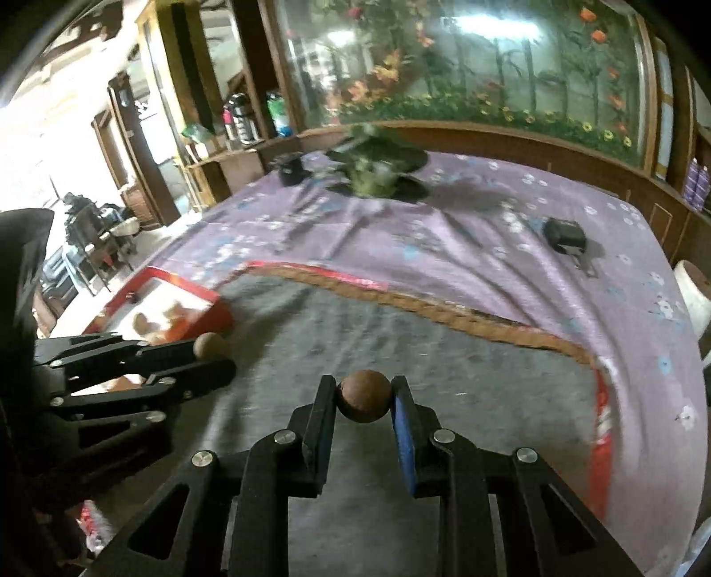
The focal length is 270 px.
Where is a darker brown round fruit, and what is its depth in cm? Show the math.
Location: (363, 394)
Edges: (362, 423), (367, 369)
Size in the image = sqrt((367 - 362)^2 + (423 - 369)^2) = 54 px
True size: about 2.3 cm
Distance from the camera = focal length * true size / size in the image = 270 * 2.3 / 54 = 11.5 cm
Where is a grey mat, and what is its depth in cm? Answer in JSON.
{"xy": [422, 346], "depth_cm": 19.5}
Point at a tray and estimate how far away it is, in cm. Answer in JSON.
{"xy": [220, 308], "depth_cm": 23.5}
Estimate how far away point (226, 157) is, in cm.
137.4
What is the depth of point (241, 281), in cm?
28.6
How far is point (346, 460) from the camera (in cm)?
15.1
